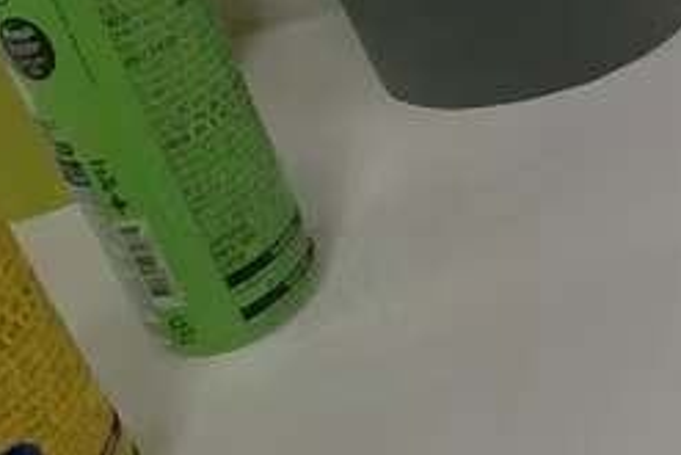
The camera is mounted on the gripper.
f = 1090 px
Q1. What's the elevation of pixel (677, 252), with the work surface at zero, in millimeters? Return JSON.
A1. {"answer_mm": 0}

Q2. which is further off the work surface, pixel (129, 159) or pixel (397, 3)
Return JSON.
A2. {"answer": "pixel (129, 159)"}

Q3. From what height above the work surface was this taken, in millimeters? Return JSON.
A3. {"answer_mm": 193}

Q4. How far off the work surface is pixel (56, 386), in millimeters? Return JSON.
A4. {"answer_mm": 52}

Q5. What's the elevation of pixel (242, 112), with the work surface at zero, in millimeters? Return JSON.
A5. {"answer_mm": 70}

